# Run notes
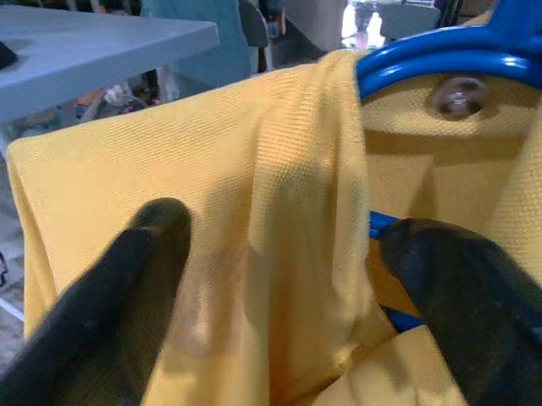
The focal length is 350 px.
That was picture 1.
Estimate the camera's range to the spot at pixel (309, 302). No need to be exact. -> 13 cm.
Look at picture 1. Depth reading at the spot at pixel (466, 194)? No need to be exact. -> 12 cm.
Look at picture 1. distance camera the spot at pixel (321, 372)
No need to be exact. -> 15 cm.
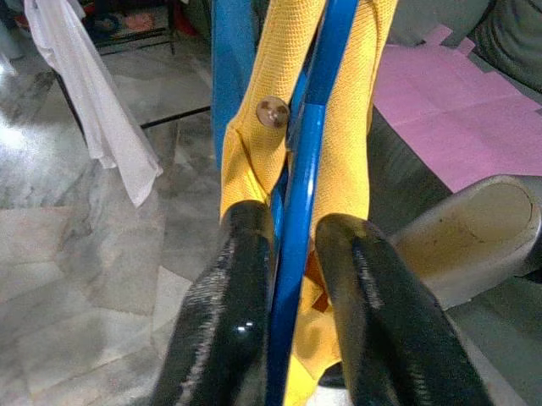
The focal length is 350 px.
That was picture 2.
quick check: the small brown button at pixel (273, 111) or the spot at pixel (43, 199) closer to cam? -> The small brown button at pixel (273, 111).
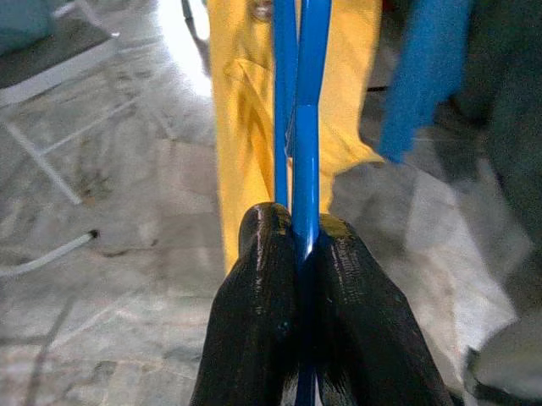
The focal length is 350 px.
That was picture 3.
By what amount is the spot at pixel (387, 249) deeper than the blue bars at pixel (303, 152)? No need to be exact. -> 84 cm.
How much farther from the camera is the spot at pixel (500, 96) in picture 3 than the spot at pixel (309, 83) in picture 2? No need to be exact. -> 84 cm.
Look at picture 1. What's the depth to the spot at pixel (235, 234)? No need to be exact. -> 12 cm.
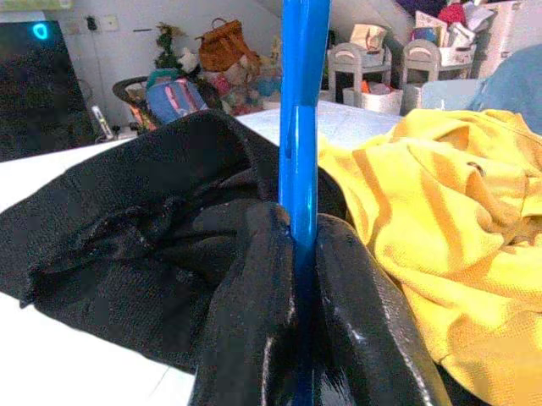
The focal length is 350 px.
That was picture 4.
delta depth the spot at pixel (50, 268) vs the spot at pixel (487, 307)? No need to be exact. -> 8 cm.
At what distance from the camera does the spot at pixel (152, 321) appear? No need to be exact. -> 19 cm.
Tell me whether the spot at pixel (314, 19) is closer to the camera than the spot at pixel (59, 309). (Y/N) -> Y.
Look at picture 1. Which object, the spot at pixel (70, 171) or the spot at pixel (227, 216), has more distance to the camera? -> The spot at pixel (70, 171).
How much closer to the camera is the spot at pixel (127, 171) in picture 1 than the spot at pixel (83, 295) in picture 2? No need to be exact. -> 77 cm.
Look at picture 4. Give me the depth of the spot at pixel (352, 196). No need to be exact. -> 20 cm.
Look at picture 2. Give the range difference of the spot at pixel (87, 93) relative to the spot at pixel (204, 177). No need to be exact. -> -39 cm.
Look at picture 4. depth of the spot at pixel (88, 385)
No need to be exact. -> 19 cm.
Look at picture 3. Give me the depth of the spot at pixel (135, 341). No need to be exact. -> 82 cm.
